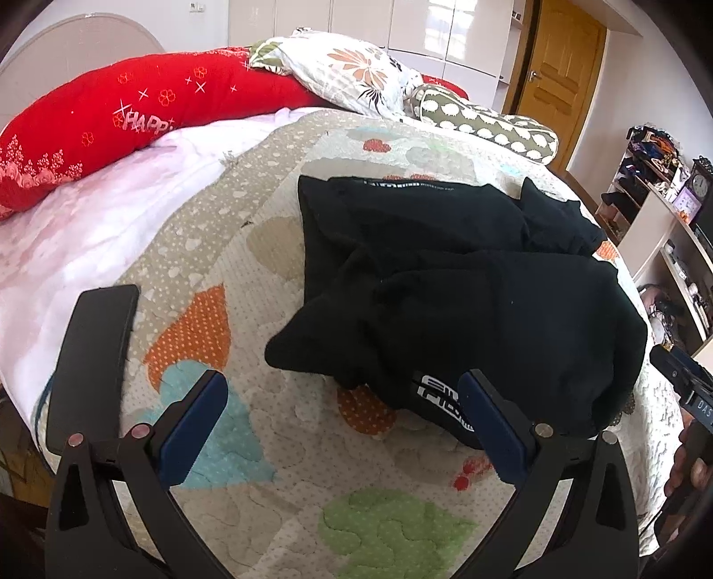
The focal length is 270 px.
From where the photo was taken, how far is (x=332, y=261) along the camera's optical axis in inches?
8.80

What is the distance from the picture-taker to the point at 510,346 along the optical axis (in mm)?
169

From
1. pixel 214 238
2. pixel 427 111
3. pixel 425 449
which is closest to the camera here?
pixel 425 449

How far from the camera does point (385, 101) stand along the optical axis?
0.53 metres

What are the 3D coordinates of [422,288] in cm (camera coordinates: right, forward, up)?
(5.3, 17.7, 0.2)

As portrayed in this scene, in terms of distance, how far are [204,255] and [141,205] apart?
17.5cm

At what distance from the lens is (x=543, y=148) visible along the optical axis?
1.635ft

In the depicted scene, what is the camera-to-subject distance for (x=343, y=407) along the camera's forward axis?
0.511ft

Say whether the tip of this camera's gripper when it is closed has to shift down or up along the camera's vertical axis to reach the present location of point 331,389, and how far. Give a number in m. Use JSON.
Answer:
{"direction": "down", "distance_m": 0.026}

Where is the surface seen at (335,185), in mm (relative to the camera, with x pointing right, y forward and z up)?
(-8, 302, 123)

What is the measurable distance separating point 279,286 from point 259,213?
108 mm

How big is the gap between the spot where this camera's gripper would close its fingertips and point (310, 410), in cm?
4.7

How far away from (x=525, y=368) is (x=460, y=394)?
10.4 cm

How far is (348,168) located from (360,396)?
1.008 ft

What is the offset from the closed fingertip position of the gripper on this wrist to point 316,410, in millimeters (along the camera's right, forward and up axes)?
(-16, 23, -36)

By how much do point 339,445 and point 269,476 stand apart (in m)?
0.04

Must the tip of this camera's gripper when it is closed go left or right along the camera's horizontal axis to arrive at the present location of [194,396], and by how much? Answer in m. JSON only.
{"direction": "left", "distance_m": 0.052}

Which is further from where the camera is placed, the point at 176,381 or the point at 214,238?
the point at 214,238

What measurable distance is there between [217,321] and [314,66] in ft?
1.97

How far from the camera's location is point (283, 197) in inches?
11.80

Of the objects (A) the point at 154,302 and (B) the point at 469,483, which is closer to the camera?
(B) the point at 469,483

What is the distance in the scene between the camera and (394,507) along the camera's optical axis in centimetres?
11.7

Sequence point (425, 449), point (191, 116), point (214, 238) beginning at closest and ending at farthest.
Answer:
point (425, 449) → point (214, 238) → point (191, 116)

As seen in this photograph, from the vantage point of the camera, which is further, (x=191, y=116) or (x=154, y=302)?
(x=191, y=116)

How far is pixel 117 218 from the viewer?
27.0 cm

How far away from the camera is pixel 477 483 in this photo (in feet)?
0.41

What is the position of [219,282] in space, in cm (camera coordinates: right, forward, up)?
(-10.3, 21.2, 0.8)
